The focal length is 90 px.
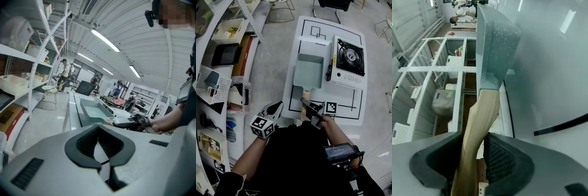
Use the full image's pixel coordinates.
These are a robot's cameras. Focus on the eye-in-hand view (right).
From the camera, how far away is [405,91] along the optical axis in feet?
2.966

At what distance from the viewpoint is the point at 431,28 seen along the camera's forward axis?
2.208m

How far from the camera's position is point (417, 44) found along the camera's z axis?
1.680m

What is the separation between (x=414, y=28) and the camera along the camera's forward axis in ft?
5.374

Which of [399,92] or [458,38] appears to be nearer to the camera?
[399,92]

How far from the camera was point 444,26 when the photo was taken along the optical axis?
3.028 metres

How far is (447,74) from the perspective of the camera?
1.673 meters

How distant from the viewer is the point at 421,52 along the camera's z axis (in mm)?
1177

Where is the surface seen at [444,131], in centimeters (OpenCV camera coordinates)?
(-69.2, 54.1, 121.9)

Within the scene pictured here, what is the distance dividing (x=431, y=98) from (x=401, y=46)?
179.9 cm

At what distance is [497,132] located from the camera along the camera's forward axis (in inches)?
27.90

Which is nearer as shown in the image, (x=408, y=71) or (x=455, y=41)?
(x=408, y=71)

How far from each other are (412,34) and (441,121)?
9.732 feet

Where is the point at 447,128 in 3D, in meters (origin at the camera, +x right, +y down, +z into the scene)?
(-0.665, 0.498, 1.249)

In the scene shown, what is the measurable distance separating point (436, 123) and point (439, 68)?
33.71 inches

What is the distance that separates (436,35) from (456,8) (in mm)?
1952

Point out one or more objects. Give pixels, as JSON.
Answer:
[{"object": "handle", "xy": [476, 117]}, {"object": "pan", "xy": [496, 48]}]

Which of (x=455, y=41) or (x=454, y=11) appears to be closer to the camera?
(x=455, y=41)
